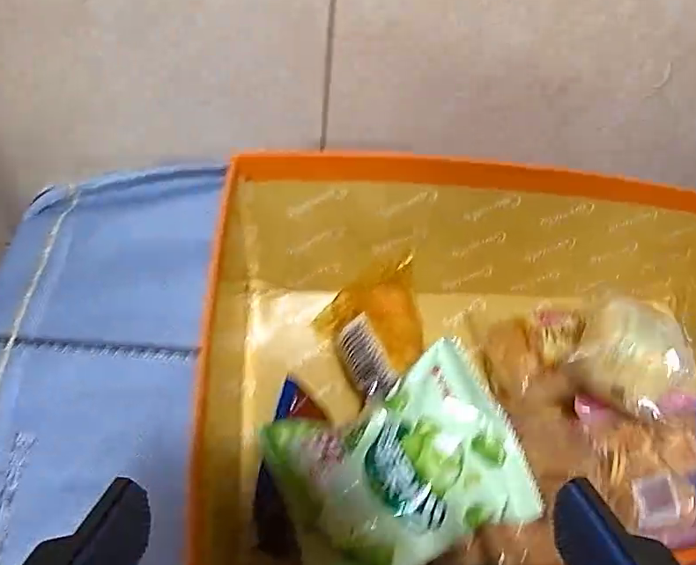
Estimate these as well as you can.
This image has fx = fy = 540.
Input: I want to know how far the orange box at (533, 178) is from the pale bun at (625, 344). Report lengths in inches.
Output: About 4.4 inches apart.
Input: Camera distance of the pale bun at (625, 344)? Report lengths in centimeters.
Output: Estimated at 29.1 centimeters.
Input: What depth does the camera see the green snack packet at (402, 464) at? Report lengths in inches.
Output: It's about 8.6 inches away.
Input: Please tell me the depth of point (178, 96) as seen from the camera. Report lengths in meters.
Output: 0.356 meters, roughly.
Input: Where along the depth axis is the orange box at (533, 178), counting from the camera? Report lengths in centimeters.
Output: The orange box at (533, 178) sits about 29.4 centimeters away.
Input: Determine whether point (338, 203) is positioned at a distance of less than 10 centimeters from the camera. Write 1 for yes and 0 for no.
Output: 0
